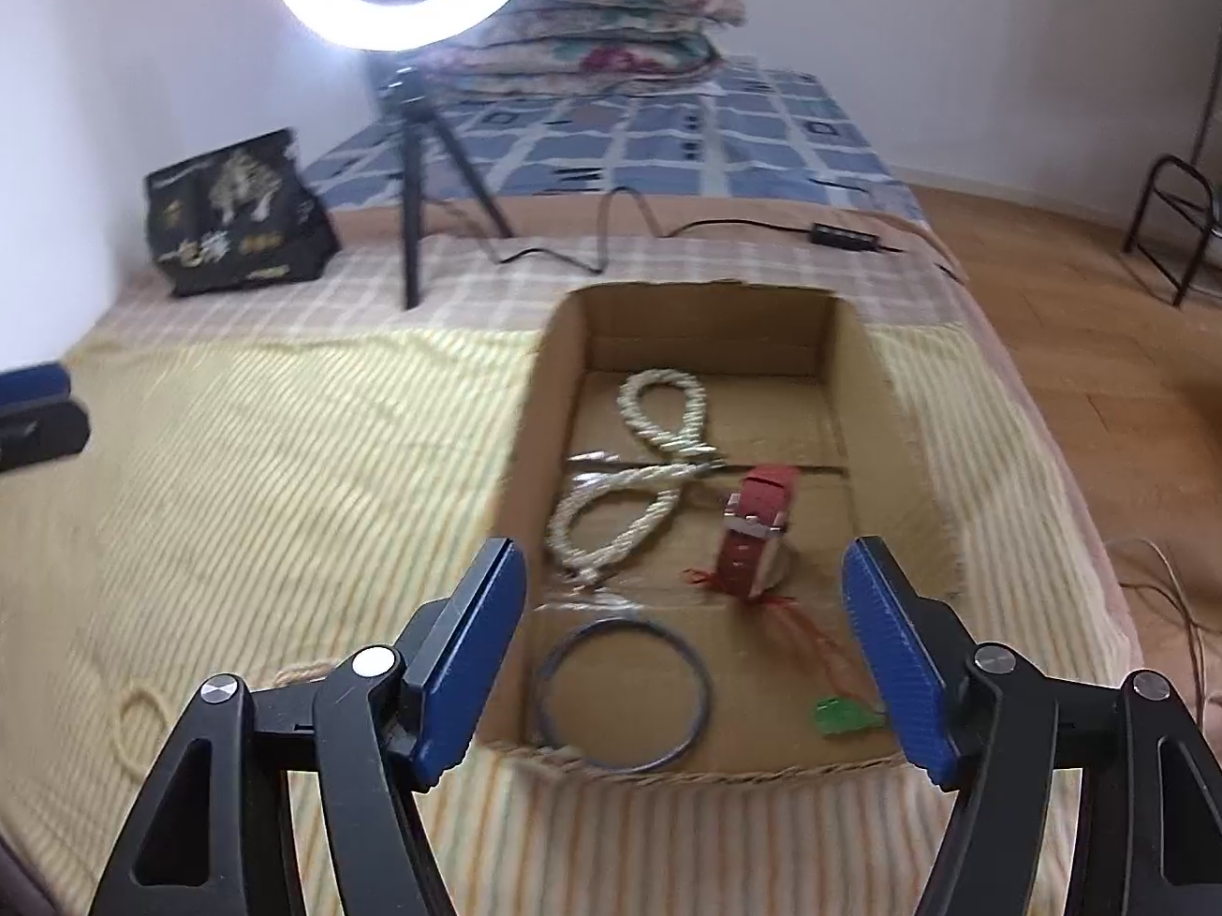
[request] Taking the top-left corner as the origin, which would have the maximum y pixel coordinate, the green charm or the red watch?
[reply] the green charm
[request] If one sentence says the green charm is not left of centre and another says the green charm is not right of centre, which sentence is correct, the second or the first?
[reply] the first
